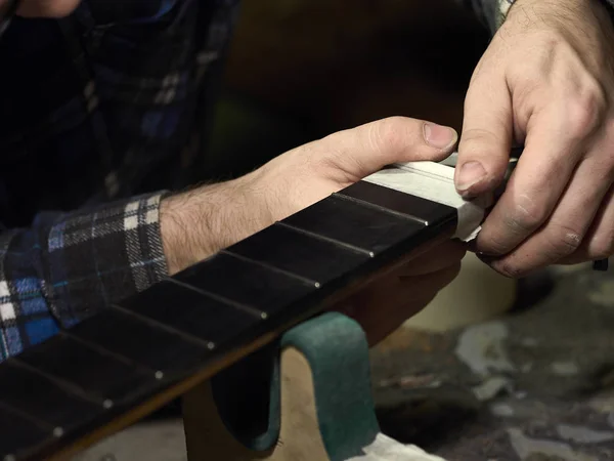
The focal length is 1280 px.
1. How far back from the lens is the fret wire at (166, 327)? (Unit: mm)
575
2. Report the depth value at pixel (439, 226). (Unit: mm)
651
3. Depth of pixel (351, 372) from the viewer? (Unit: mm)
590
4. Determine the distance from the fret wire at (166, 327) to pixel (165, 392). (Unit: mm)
36
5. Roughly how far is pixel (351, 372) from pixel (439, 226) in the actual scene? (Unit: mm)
102
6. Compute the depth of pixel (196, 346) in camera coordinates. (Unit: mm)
562
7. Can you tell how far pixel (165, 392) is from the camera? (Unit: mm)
551
